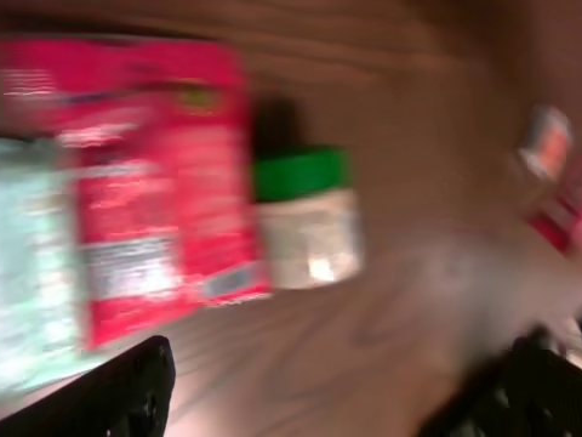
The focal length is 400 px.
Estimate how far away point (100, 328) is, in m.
0.21
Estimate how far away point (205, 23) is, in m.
0.24
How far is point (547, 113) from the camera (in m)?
0.53
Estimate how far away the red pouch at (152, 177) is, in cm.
21.1
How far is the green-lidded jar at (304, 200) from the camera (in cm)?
24.2
